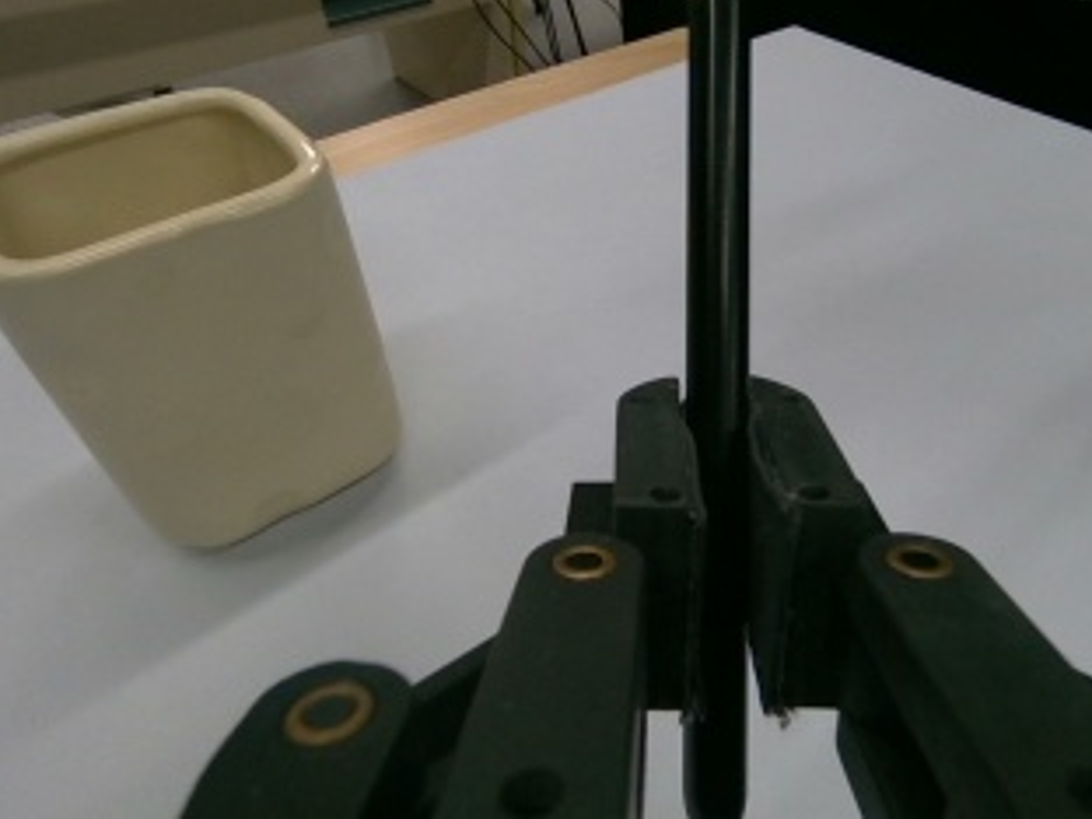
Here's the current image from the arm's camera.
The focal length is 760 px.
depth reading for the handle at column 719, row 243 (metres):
0.077
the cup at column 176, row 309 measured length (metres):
0.126
